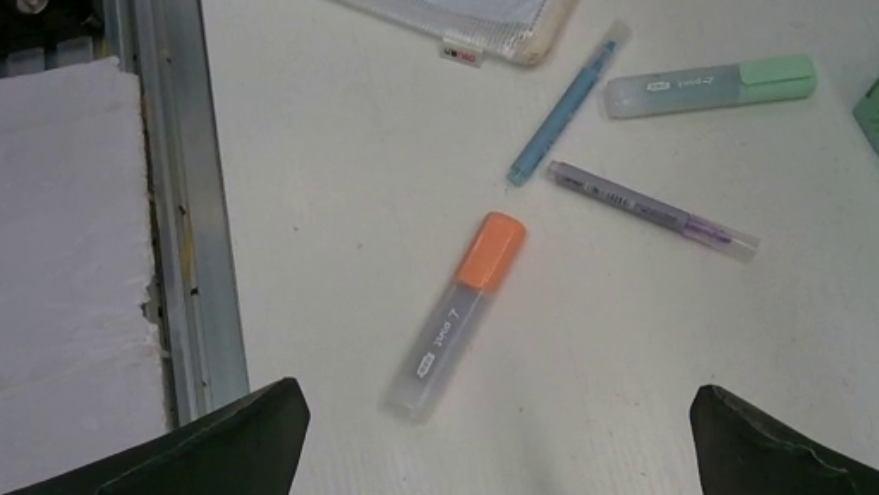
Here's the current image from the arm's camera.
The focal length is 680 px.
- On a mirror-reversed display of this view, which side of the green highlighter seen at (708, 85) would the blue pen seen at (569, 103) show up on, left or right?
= right
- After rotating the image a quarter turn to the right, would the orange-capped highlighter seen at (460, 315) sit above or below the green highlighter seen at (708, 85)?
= above
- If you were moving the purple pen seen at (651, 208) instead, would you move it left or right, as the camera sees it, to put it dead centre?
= left
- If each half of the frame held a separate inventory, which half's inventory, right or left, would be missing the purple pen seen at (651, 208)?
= left
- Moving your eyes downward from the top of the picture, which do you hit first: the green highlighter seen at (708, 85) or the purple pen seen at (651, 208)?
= the green highlighter
